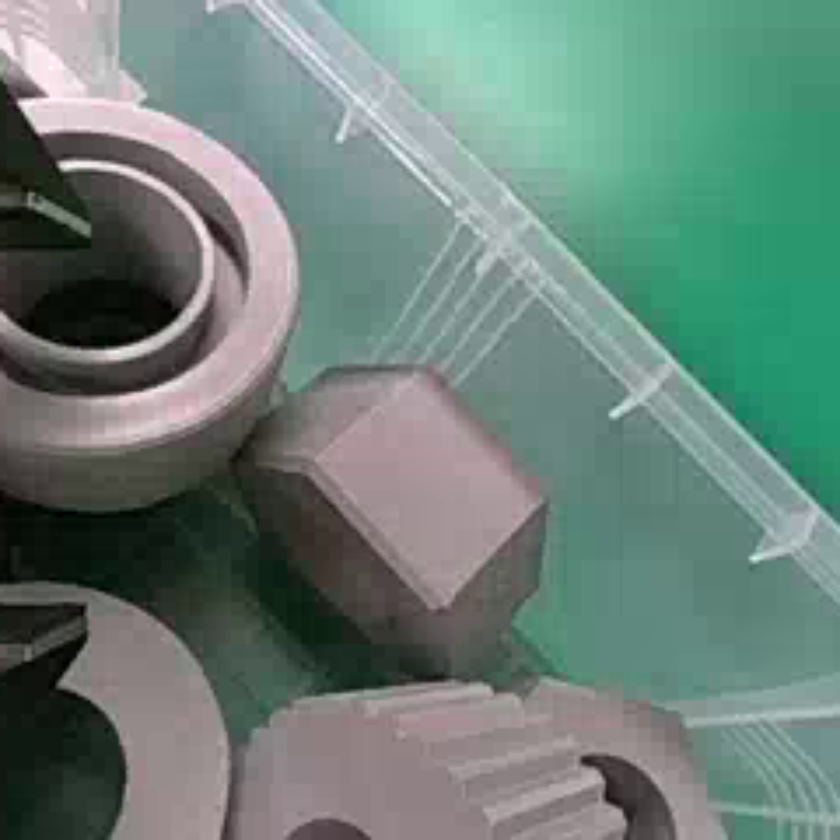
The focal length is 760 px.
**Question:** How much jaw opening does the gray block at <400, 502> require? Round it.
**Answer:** The gray block at <400, 502>: about 9 cm.

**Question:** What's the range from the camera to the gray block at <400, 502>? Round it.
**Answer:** It's 19 cm away.

